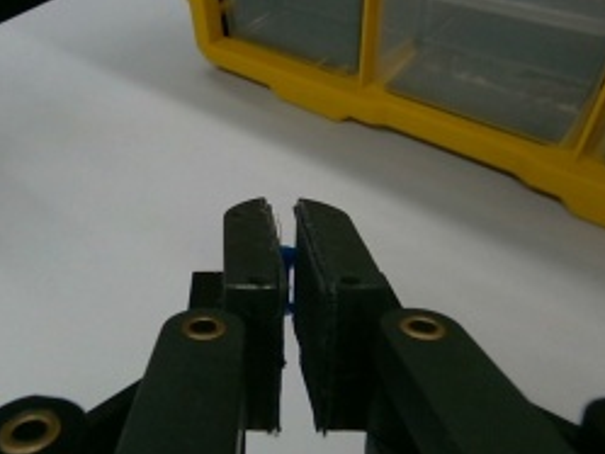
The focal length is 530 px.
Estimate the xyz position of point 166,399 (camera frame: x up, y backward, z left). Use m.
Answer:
(-0.019, -0.057, 0.015)

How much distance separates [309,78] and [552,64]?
135mm

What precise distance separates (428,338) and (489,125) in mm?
246

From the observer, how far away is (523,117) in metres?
0.279

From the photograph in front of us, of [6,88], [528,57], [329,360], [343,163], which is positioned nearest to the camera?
[329,360]

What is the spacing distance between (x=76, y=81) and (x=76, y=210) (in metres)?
0.151

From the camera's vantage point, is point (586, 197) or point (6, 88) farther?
point (6, 88)

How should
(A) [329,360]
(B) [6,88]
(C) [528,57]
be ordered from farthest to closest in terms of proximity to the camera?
(B) [6,88] > (C) [528,57] > (A) [329,360]

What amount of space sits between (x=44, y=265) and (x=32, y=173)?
0.272ft

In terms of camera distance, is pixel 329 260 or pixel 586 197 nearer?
pixel 329 260

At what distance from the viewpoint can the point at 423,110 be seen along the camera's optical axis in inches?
12.03

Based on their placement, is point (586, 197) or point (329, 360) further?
point (586, 197)

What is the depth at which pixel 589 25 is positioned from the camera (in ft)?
0.739

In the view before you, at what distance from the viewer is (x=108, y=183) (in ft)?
0.998

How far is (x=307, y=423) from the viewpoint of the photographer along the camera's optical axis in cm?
20.6

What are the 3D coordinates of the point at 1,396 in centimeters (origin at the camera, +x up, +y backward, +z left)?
(-7.2, -21.1, 12.7)

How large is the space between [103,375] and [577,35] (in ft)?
0.826

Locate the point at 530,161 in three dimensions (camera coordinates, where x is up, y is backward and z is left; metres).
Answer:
(0.033, -0.278, -0.113)

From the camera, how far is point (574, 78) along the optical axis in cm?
25.3

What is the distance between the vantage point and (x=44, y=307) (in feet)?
0.795

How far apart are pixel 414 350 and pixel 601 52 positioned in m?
0.224

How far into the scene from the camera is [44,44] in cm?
43.4

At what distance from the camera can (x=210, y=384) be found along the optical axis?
2.36 inches
